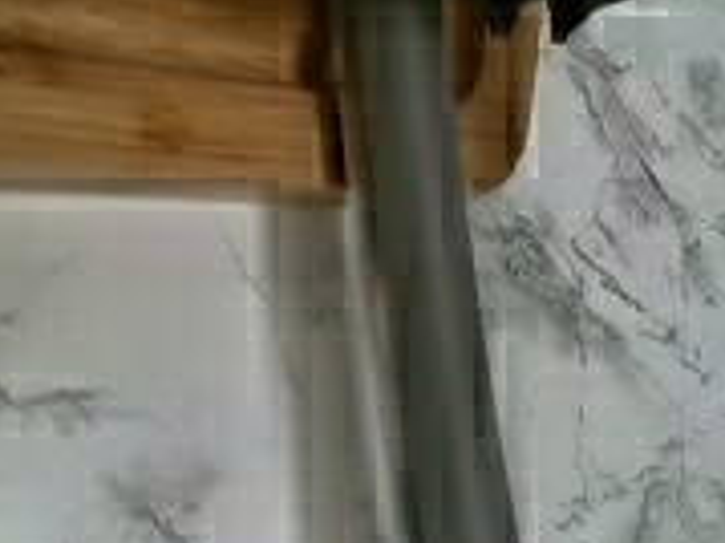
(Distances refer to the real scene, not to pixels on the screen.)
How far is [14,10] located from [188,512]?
7.9 cm

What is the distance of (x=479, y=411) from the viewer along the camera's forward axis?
18.3 centimetres

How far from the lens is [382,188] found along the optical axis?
18.2cm

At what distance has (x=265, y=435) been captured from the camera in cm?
20.0

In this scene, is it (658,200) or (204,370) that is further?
(658,200)

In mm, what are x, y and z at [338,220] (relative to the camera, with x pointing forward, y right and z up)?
(214, -4, 9)

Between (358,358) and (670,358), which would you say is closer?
(358,358)

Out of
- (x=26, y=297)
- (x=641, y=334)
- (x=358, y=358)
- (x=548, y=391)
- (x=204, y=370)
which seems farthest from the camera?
(x=641, y=334)

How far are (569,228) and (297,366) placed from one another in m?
0.08

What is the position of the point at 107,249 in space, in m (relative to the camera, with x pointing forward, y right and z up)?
(0.182, -0.037, 0.003)

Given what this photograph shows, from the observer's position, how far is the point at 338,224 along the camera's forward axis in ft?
0.70

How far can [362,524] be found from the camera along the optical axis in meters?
0.21

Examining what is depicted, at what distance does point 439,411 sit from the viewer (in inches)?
7.08

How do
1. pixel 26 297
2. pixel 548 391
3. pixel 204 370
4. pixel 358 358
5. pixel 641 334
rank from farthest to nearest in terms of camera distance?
pixel 641 334, pixel 548 391, pixel 358 358, pixel 204 370, pixel 26 297

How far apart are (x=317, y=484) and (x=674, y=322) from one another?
4.34 inches

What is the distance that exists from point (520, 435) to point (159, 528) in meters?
0.08

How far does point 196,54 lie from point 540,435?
11.4 cm

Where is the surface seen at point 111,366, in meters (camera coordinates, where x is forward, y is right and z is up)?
(0.181, -0.036, -0.014)

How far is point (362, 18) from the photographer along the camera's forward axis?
0.601ft

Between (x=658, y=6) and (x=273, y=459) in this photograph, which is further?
(x=658, y=6)

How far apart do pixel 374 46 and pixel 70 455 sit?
73mm

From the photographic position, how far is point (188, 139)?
0.17 metres

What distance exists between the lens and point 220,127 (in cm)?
17.4
